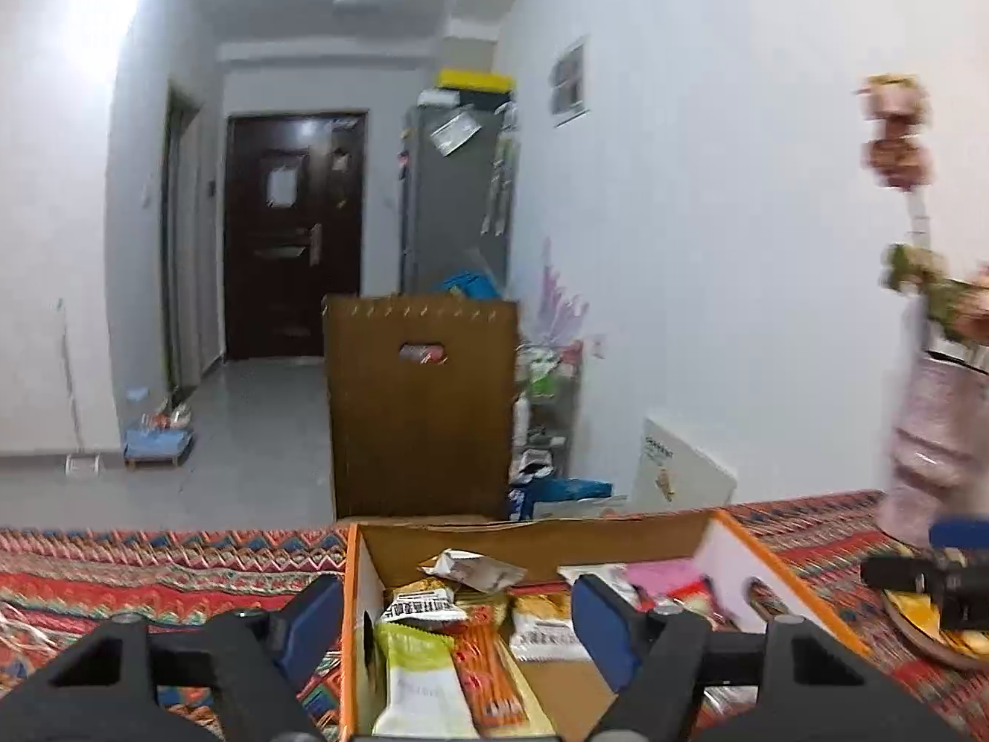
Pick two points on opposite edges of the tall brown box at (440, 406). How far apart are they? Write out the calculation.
Physical span ~ 36.1 cm
Opposite edges: (330, 406), (512, 407)
Span in pixels = sqrt((512 - 330)**2 + (407 - 406)**2) = 182 px
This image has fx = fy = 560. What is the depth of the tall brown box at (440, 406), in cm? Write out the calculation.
Depth = focal length * physical span / span in pixels = 560 * 36.1 / 182 = 111.1 cm
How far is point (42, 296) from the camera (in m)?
1.968
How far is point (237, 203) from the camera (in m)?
3.891
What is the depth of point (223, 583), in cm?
44.0
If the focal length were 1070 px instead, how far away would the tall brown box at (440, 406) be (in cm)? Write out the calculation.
Depth = focal length * physical span / span in pixels = 1070 * 36.1 / 182 = 212.2 cm
